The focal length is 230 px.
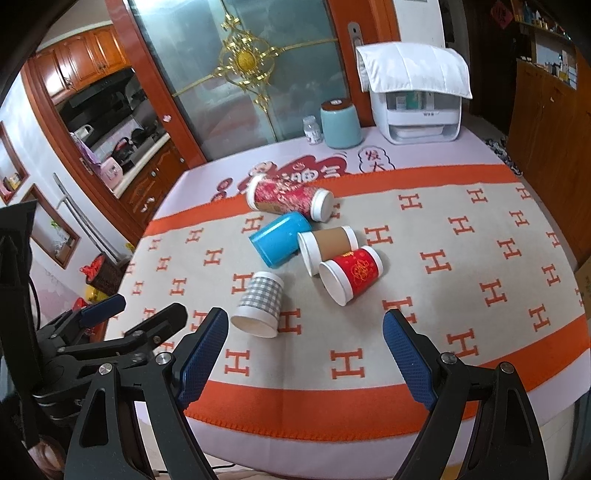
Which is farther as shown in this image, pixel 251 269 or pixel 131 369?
pixel 251 269

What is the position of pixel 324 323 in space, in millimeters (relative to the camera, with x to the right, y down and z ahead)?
(29, 107, 337)

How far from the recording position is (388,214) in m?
0.43

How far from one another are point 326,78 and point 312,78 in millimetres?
48

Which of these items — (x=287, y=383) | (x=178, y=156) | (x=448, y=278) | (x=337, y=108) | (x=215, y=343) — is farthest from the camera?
(x=178, y=156)

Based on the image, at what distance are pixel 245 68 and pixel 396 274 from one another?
75.5 cm

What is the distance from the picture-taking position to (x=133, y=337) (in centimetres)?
9.3

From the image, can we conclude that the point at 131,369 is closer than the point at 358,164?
Yes

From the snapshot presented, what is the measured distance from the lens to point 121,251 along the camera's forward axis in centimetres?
129.8

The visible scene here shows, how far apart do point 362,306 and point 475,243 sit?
0.25 m

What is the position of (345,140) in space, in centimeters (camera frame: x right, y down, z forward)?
(11.5, -32.6, 59.3)

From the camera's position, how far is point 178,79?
0.54m

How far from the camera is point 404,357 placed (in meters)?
0.09

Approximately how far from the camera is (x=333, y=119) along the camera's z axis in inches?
21.29

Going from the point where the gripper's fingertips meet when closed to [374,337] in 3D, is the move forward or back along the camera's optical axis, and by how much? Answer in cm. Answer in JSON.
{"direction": "forward", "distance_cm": 17.5}

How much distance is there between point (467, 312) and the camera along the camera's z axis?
0.915 feet

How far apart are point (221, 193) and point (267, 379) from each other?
0.54 metres

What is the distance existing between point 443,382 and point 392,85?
1.938 ft

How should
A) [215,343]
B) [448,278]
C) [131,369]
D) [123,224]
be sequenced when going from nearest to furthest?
[131,369]
[215,343]
[448,278]
[123,224]

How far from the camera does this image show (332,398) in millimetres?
265

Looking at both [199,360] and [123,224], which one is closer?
[199,360]

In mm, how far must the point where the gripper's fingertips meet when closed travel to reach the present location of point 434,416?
90

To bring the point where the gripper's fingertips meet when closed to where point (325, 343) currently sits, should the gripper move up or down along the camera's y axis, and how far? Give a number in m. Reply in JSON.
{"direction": "down", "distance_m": 0.097}

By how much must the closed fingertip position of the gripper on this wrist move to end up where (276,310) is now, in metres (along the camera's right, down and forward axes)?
(-0.044, 0.047, 0.195)

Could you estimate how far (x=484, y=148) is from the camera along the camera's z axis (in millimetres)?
491

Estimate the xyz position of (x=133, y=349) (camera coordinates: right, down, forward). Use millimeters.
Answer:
(-94, 53, 89)

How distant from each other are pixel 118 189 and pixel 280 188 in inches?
56.16
